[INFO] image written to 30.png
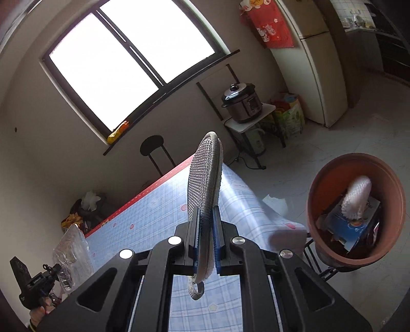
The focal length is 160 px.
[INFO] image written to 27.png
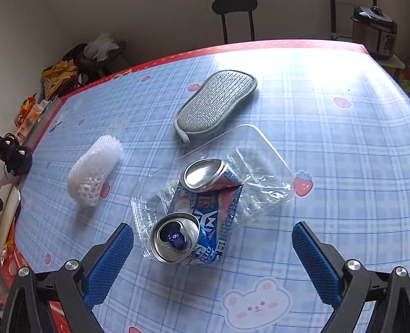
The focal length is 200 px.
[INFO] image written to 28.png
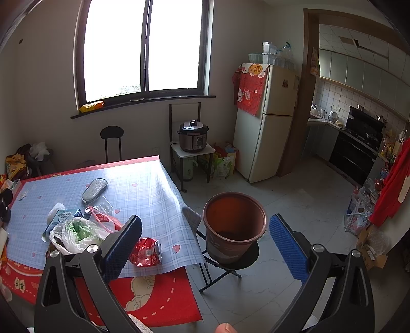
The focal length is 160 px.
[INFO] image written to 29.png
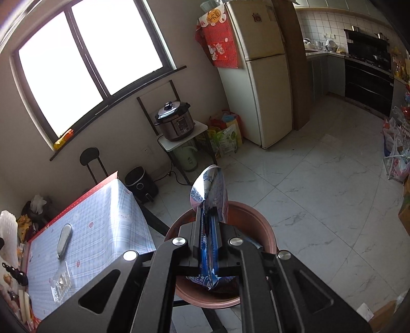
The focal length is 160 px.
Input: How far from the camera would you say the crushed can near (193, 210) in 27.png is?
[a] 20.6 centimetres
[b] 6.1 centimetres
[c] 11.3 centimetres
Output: a
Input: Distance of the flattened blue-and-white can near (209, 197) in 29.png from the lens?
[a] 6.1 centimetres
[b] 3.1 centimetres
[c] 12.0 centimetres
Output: c
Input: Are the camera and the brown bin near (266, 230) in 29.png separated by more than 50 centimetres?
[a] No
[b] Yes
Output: a
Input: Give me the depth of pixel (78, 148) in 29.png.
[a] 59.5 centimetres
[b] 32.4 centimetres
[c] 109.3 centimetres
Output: c
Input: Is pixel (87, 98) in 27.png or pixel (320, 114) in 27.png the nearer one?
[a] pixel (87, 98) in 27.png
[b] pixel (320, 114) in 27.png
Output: b
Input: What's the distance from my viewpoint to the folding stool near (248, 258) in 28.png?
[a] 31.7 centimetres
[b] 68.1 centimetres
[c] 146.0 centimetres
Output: b
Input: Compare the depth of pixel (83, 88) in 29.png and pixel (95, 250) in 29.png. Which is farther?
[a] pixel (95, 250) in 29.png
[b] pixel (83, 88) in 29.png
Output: b
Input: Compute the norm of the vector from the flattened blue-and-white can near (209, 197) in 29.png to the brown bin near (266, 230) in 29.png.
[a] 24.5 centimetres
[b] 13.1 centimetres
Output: a
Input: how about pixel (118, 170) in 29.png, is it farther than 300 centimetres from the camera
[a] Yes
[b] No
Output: b
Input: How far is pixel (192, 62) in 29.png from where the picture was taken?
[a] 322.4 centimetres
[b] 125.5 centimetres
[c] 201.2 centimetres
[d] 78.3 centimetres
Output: b
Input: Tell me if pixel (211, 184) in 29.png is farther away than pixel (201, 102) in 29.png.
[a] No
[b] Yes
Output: a
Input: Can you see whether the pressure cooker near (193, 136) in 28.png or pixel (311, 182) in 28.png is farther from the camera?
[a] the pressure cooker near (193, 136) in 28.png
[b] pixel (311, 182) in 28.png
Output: b
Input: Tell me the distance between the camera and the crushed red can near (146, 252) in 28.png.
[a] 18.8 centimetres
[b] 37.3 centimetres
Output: b
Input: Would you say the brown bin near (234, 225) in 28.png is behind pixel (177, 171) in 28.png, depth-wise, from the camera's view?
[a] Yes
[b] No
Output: b
